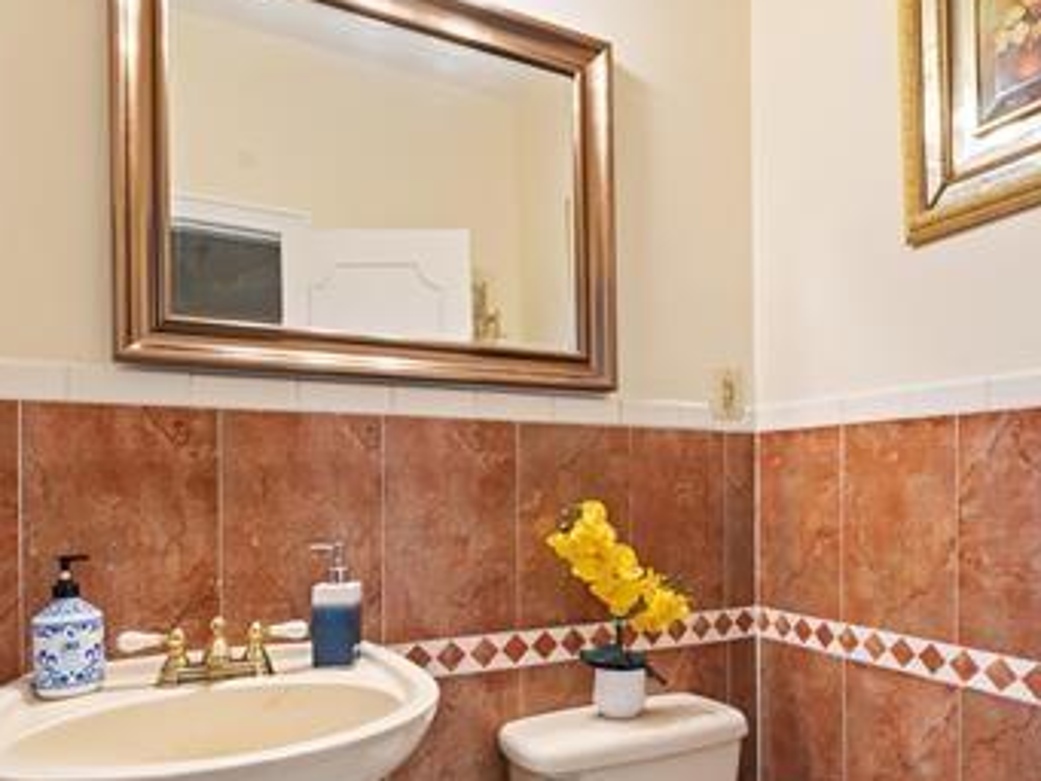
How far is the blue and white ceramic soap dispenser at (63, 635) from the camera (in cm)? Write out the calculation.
Opposite edges: (68, 553), (68, 697)
Physical span ≈ 19.1 cm
Apparent span = 697 - 553 = 144 px
Focal length ≈ 800 px
Distance = focal length * physical span / apparent span = 800 * 19.1 / 144 = 106.1 cm
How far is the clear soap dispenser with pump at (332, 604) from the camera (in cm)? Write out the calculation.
Opposite edges: (339, 541), (333, 668)
Physical span ≈ 19.5 cm
Apparent span = sqrt((339 - 333)^2 + (668 - 541)^2) = 127 px
Distance = focal length * physical span / apparent span = 800 * 19.5 / 127 = 122.8 cm
